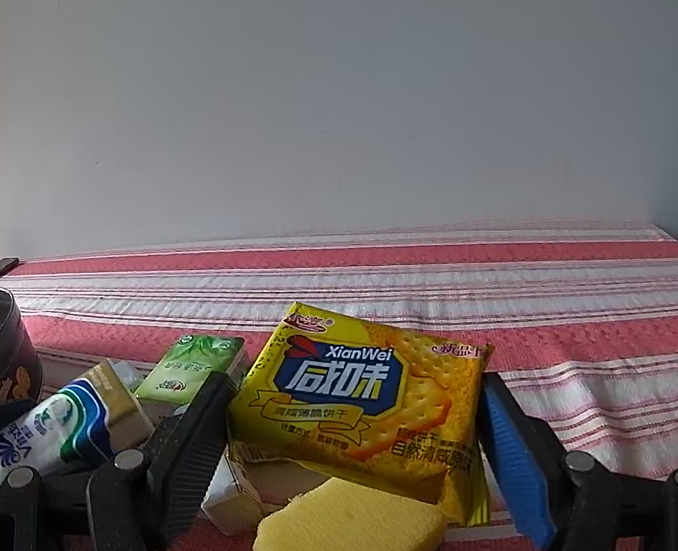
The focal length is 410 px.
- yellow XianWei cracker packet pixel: 361,398
